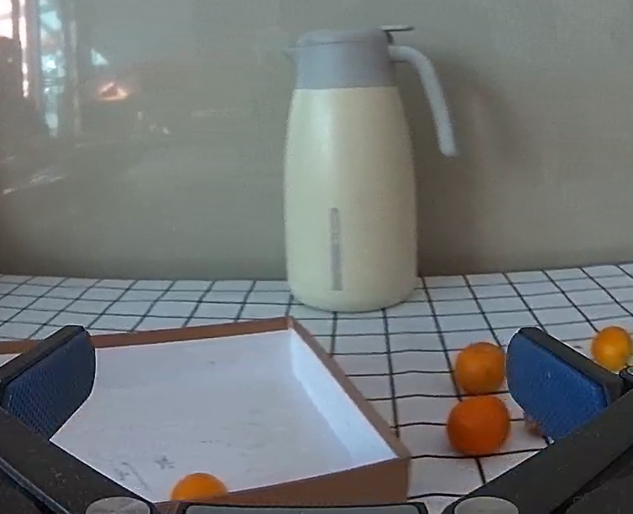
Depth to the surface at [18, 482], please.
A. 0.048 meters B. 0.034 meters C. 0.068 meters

C

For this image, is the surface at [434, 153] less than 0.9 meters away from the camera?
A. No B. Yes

B

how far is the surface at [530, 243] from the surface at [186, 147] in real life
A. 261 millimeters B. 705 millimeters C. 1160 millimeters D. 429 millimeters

D

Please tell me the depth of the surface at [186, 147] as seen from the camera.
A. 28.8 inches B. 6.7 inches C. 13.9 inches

A

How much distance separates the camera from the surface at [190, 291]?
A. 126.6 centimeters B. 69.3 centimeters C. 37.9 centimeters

B

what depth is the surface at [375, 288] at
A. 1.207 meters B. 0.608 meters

B

